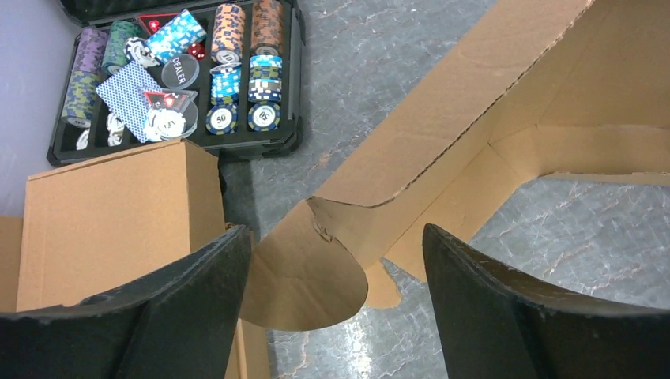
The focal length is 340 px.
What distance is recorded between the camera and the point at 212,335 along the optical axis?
0.103 metres

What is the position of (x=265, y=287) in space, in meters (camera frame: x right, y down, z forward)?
(-0.031, 0.040, 0.141)

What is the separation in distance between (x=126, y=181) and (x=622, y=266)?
50.0cm

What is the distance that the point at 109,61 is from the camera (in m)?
0.434

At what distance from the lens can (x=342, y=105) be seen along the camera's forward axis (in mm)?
442

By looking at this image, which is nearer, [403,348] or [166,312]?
[166,312]

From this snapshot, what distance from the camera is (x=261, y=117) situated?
0.398 m

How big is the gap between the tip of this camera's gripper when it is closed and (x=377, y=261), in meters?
0.241

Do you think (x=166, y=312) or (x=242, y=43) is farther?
(x=242, y=43)

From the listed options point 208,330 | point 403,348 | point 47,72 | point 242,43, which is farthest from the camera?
point 47,72

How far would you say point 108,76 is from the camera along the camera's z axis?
1.489 ft

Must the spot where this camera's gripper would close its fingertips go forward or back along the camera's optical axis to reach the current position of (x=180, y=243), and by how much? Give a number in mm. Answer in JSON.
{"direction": "forward", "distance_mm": 151}

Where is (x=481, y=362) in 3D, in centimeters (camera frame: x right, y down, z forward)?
(3.6, 4.4, 8.7)

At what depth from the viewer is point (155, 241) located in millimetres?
305

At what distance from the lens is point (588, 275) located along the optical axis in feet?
1.135

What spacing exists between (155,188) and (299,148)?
0.585 ft

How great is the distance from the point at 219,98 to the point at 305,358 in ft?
1.038

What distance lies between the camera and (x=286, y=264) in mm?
140

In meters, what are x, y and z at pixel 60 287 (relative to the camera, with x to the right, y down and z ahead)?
(-0.258, 0.090, 0.312)

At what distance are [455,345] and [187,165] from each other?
0.289 m

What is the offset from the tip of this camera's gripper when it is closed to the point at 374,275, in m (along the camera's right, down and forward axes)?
(0.040, 0.074, 0.225)

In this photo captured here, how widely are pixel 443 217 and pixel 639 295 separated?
0.200m

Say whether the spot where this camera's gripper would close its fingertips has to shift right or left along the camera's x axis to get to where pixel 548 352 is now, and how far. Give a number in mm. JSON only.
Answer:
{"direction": "right", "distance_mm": 39}

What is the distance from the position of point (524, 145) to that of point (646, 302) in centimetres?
19.2

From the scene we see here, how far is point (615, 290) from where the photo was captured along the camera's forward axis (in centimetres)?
33.9

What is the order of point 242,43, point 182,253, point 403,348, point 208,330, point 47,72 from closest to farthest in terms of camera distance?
point 208,330 < point 182,253 < point 403,348 < point 242,43 < point 47,72

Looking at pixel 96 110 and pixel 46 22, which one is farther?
pixel 46 22
